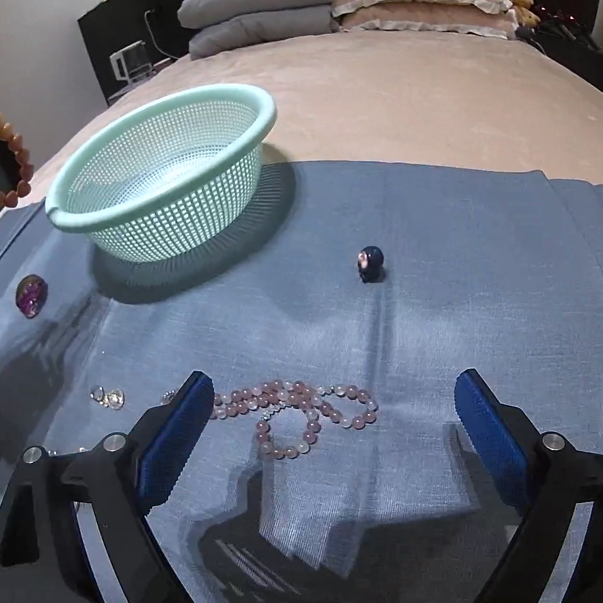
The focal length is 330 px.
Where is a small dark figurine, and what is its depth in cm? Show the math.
Position in the image: (371, 259)
Edge pixels: (370, 246), (370, 281)
Size in the image = 281 - 246 = 35 px
Physical size ≈ 2.1 cm
Distance = focal length · physical size / size in the image = 330 · 2.1 / 35 = 19.8 cm
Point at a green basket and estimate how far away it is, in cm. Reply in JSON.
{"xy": [131, 191], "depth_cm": 28.7}
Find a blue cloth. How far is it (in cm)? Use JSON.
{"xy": [588, 302], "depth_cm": 15.8}
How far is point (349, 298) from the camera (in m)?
0.19
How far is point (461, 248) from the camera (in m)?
0.20
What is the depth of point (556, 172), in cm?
24.3
